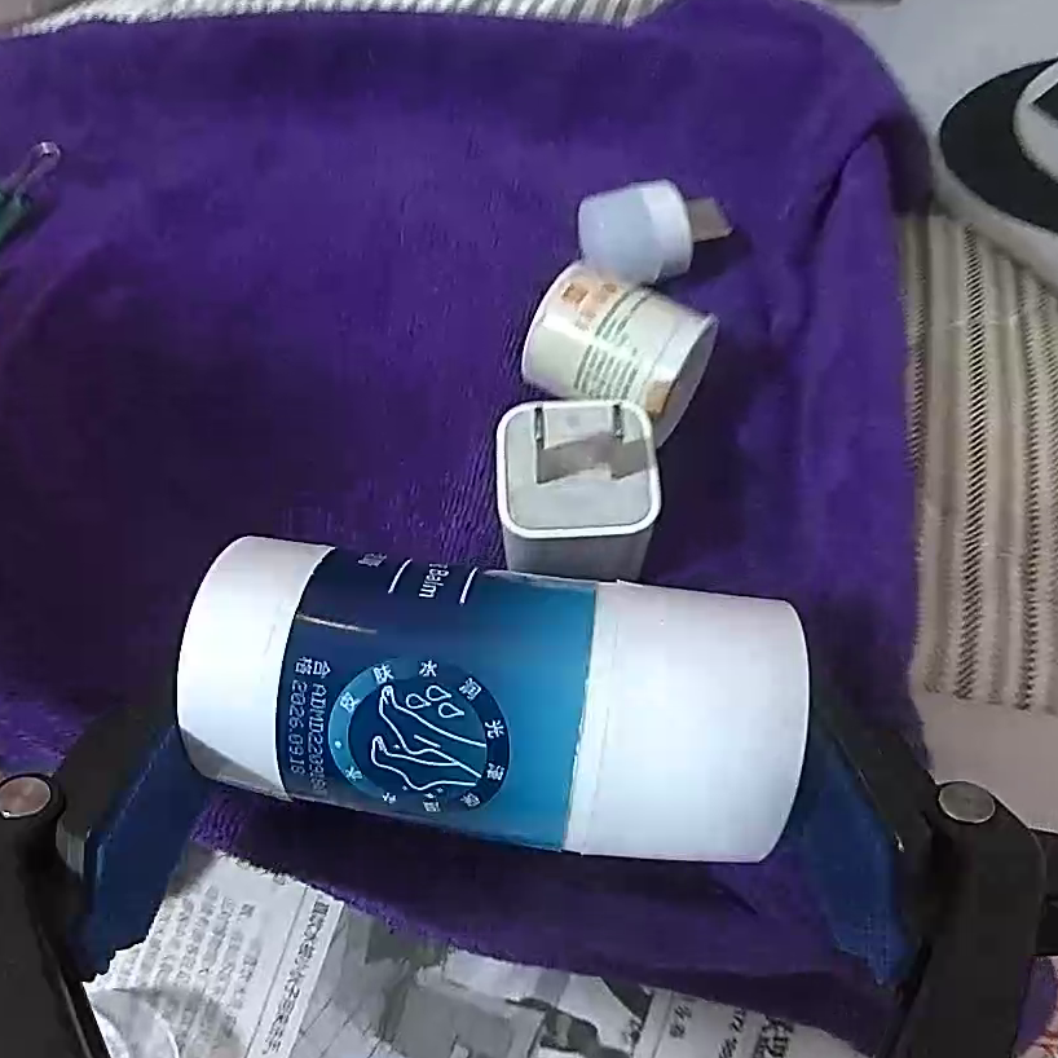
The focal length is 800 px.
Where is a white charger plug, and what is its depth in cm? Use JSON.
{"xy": [578, 501], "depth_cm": 13.2}
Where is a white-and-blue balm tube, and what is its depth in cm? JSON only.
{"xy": [494, 695], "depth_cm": 8.4}
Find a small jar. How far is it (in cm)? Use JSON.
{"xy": [617, 339], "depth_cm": 14.8}
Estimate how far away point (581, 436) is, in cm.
13.7
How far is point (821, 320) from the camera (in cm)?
16.3
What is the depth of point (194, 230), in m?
0.211
